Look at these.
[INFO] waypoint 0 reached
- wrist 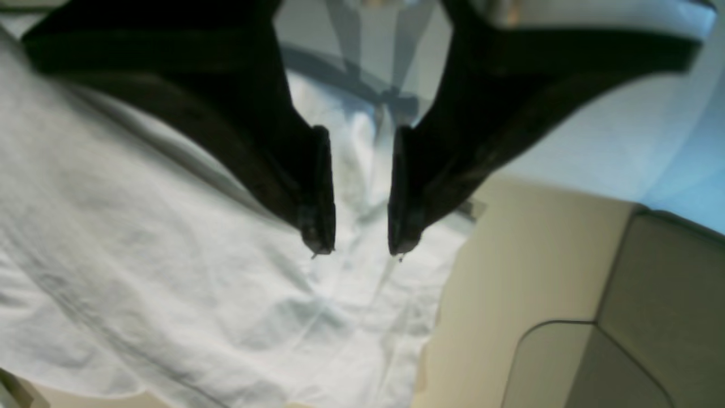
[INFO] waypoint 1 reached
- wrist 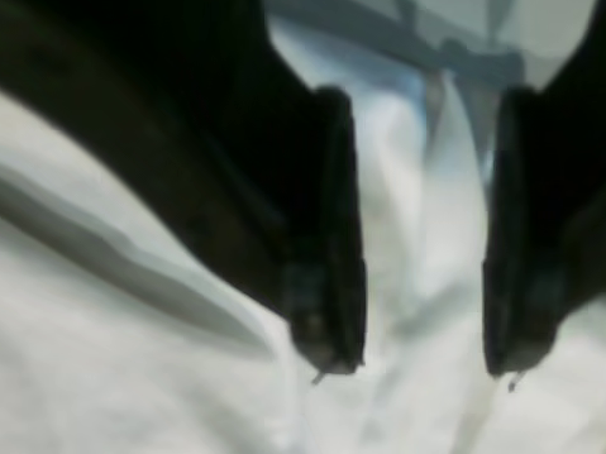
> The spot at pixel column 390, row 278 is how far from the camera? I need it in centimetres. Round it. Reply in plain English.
Estimated at 19 centimetres.
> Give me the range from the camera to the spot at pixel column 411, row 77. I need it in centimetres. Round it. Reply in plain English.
Around 19 centimetres.
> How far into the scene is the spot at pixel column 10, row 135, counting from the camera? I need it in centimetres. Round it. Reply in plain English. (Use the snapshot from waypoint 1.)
Estimated at 22 centimetres.
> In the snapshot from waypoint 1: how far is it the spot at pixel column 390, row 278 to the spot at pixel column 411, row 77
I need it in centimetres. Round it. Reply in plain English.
Best guess: 6 centimetres.
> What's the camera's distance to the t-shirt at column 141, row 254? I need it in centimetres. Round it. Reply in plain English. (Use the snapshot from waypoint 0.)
Somewhere near 21 centimetres.
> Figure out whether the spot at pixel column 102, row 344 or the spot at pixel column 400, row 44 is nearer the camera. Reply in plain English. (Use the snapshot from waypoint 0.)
The spot at pixel column 400, row 44 is in front.
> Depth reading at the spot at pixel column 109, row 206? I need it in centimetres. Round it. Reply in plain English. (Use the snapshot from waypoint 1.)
22 centimetres from the camera.
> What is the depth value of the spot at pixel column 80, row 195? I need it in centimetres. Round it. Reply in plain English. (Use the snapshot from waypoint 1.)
It's 22 centimetres away.
